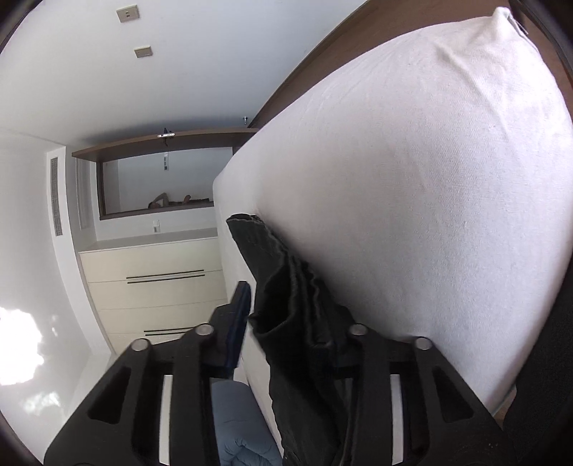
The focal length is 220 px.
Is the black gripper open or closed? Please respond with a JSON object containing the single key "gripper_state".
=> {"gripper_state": "open"}
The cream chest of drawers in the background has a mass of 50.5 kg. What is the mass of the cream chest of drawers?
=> The cream chest of drawers has a mass of 50.5 kg.
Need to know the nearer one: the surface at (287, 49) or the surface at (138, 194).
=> the surface at (287, 49)
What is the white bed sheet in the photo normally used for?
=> It is normally used to cover a mattress.
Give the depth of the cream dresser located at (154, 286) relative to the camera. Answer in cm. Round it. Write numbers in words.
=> two hundred sixty-one centimetres
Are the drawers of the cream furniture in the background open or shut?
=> The drawers are shut.
